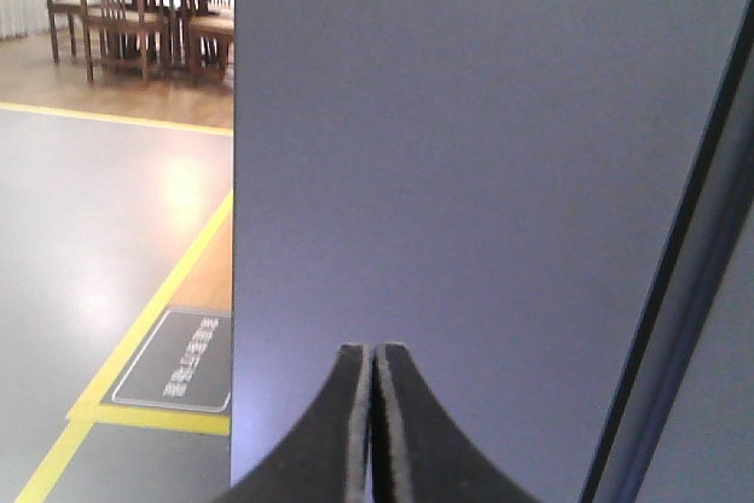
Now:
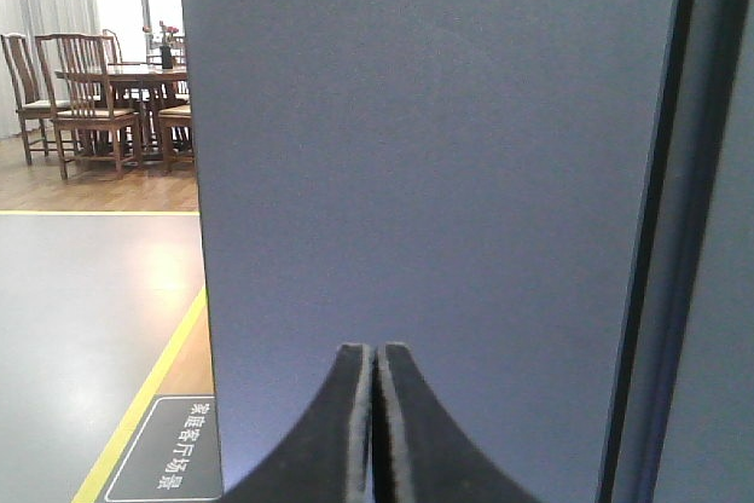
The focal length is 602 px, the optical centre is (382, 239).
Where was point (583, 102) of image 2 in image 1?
[648, 43]
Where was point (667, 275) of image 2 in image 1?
[706, 240]
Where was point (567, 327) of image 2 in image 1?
[592, 282]
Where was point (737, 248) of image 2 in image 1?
out of view
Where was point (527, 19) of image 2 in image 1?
out of view
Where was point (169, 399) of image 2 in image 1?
[180, 311]
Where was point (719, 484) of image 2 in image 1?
[724, 455]
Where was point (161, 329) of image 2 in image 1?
[176, 242]
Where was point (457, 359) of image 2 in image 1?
[474, 303]
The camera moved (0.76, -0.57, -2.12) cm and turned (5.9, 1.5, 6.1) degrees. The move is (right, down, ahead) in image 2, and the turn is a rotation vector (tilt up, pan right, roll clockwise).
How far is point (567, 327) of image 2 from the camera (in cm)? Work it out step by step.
In image 1: (592, 282)
Lens distortion: small
Without the rotation = (592, 282) rotated by (-5.9, -1.5, -6.1) degrees = (583, 322)
Parallax in x = 583 - 567 = 16 px
Pixels from centre = 583 - 382 = 201 px
Depth = (focal length * move right - pixels from centre * move ahead) / parallax = (602 * 0.76 - 201 * (-2.12)) / 16 = (457.52 - (-426.12)) / 16 = 883.64 / 16 = 55.2 cm
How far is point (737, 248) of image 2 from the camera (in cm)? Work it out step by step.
In image 1: out of view, so can't triangulate
Estimated depth ~ 49.0 cm
